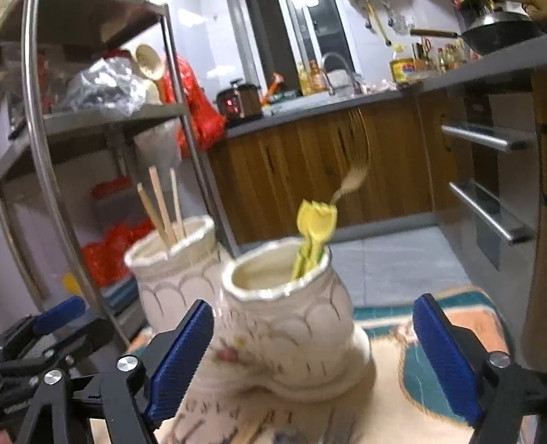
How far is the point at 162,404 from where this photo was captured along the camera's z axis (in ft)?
0.222

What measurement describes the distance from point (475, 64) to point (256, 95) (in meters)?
1.405

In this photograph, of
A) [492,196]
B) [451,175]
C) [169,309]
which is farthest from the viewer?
[451,175]

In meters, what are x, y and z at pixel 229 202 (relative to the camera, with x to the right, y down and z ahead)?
(-0.268, -0.119, 1.769)

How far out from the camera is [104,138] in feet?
3.131

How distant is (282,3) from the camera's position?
1.834 metres

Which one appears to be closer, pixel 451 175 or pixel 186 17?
pixel 451 175

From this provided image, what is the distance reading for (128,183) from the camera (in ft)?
2.957

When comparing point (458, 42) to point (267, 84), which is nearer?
point (458, 42)

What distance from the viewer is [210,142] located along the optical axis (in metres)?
1.470

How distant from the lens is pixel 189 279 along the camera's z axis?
0.203 m

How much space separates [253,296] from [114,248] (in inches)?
24.30

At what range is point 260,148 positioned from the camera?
1595 mm

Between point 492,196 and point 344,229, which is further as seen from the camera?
point 344,229

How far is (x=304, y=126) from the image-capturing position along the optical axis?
1.489 metres

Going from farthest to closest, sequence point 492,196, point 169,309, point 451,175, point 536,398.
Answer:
point 451,175 → point 492,196 → point 169,309 → point 536,398

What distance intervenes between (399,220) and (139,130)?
4.455 ft

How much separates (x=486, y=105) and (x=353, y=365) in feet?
2.239

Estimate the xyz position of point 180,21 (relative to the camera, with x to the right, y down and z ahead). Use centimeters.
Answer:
(-64.5, -127.0, 150.7)

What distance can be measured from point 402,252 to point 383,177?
41.3cm

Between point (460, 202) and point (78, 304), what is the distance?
1159 mm

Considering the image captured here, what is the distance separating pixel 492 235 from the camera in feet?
2.223

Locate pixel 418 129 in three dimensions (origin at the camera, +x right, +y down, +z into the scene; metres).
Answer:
(0.735, -0.483, 1.335)
